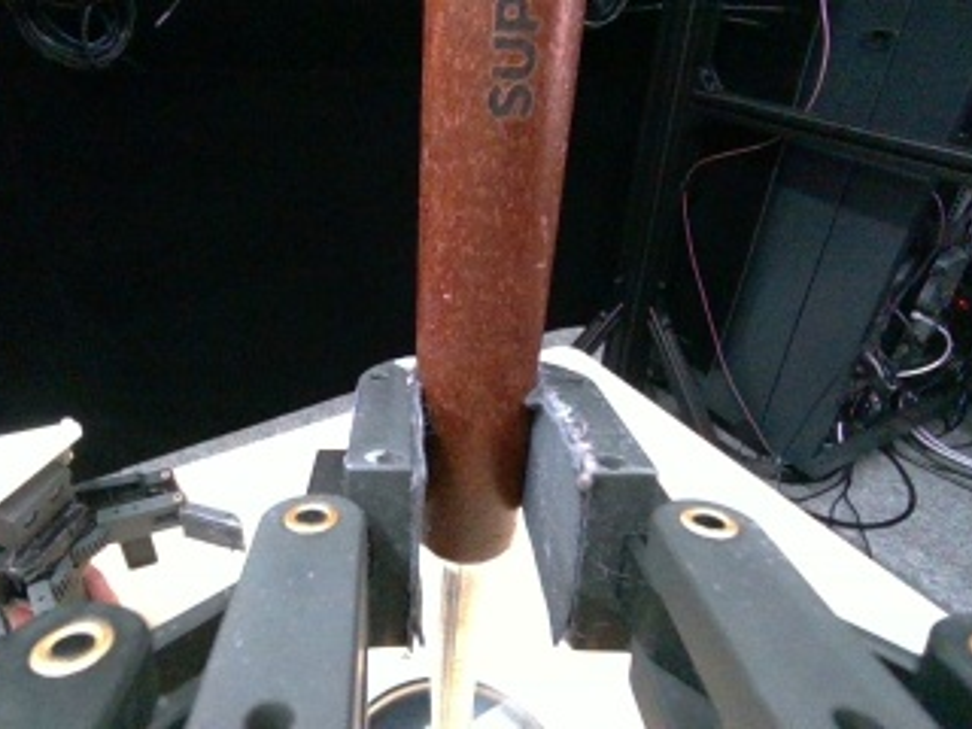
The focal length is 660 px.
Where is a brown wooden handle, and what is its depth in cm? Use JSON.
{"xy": [502, 44], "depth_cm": 7.1}
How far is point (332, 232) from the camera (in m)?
1.026
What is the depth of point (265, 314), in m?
1.032
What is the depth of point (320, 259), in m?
1.037
